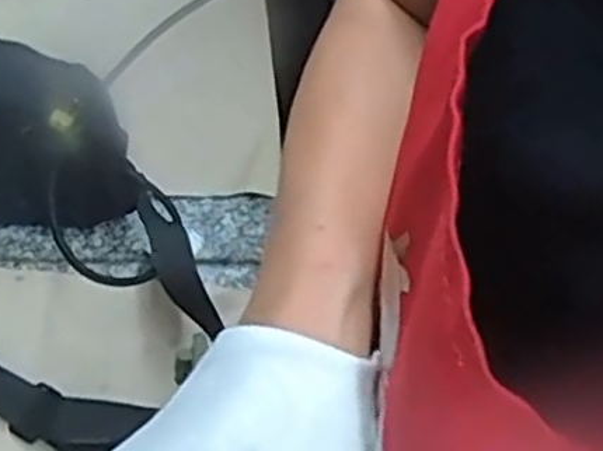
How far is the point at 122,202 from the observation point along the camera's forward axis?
583mm

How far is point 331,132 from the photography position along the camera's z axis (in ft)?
1.121

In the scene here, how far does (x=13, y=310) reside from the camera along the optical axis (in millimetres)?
550

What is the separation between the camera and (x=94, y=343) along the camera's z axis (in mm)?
551

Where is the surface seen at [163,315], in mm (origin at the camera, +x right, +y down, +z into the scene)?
(-90, 57, 569)

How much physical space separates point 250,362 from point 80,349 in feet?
1.018

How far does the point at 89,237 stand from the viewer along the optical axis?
0.604 m

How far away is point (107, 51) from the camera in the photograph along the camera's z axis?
763 millimetres

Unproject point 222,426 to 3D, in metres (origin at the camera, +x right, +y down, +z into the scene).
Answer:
(-0.022, 0.055, 0.246)

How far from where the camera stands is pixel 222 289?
23.11 inches

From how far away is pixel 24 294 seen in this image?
559 millimetres

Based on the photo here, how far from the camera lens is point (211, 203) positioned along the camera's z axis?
0.634m

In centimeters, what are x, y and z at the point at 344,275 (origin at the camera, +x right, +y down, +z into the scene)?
(1.4, 1.6, 28.7)
